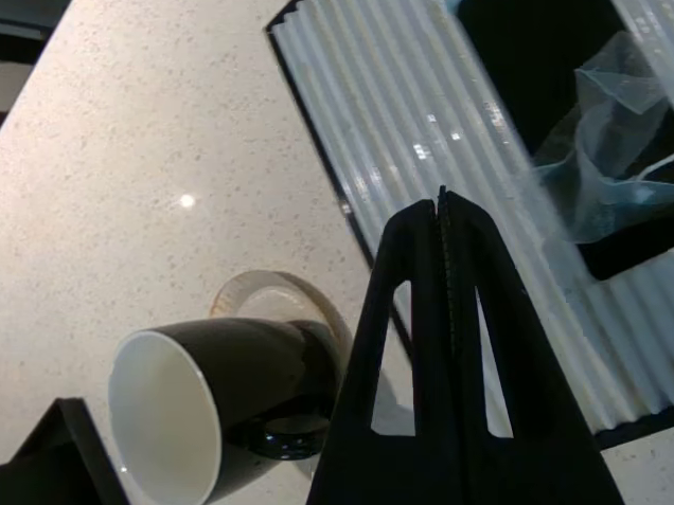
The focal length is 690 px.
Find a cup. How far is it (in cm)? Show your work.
Location: (222, 388)
Edge pixels: (211, 319), (241, 485)
Span in pixels = sqrt((241 - 211)**2 + (485 - 319)**2) = 169 px
Real span ~ 8.0 cm
Depth = focal length * real span / span in pixels = 690 * 8.0 / 169 = 32.7 cm
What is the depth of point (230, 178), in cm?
42.1
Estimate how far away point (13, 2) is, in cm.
173.4
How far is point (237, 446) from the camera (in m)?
0.312
